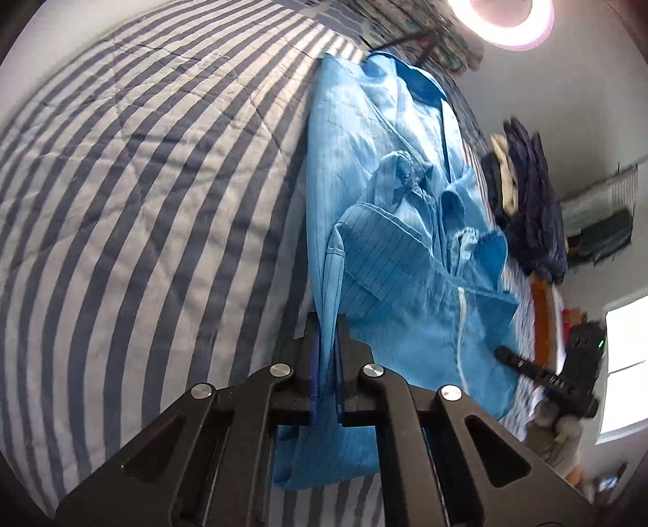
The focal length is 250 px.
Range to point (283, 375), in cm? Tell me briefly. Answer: In this image, the depth of point (283, 375) is roughly 7.3 centimetres.
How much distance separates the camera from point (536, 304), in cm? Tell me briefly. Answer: Measured from the camera, point (536, 304) is 138.9 centimetres away.
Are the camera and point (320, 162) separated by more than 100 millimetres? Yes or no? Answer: yes
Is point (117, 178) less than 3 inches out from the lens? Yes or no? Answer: no
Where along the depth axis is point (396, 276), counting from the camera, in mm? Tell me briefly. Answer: The camera is separated from point (396, 276) by 146 millimetres.
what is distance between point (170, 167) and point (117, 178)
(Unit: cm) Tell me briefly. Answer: The vector from point (170, 167) to point (117, 178) has a length of 3.5 centimetres.
